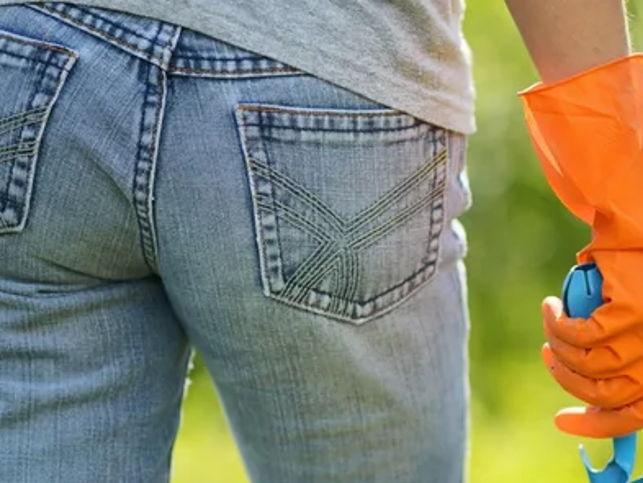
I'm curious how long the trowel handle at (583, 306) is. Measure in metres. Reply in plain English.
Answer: About 0.15 m, I think.
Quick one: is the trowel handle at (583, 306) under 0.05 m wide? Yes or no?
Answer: yes
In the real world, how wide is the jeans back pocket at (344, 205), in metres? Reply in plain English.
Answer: It's about 0.14 m across.
